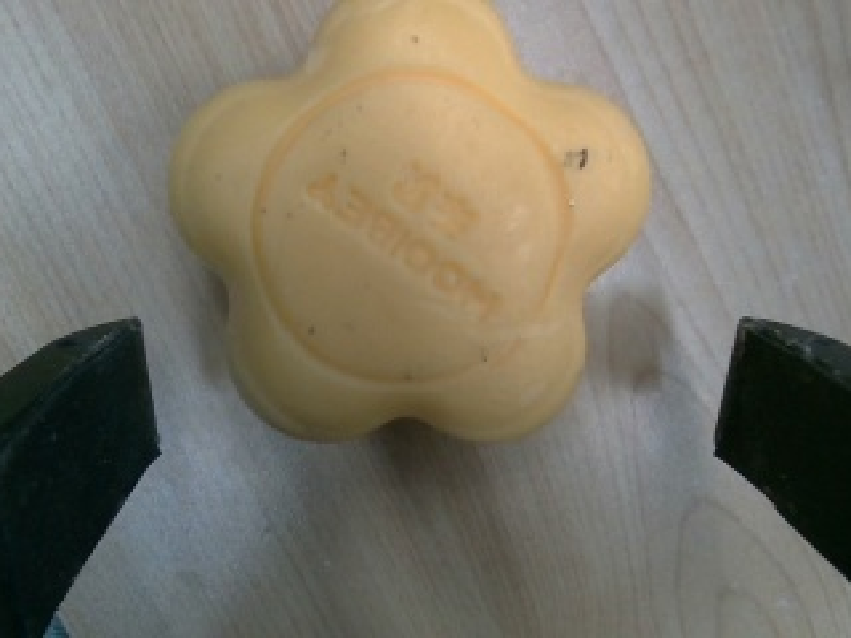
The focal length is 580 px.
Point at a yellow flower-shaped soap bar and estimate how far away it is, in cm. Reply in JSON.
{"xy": [408, 224], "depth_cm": 7.1}
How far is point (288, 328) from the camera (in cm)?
7.4
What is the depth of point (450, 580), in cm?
11.5
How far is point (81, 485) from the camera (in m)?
0.070
